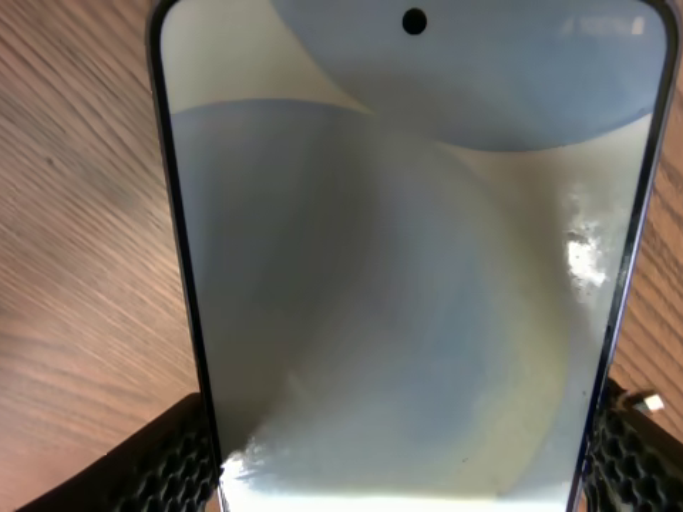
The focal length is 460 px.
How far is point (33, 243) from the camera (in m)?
0.180
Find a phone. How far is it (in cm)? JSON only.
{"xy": [413, 140], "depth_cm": 7.0}
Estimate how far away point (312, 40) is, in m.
0.065
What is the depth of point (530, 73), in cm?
6.7
